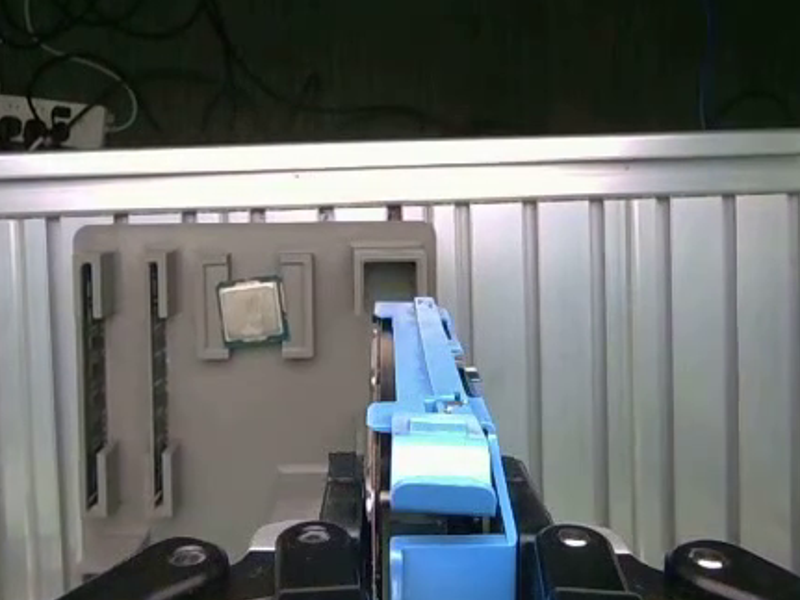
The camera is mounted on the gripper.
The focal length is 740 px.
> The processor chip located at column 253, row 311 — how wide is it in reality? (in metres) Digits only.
0.036
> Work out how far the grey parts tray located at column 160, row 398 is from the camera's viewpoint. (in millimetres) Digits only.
412
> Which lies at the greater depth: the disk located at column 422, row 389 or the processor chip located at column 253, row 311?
processor chip
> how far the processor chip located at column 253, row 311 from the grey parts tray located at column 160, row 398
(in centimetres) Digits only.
7.2
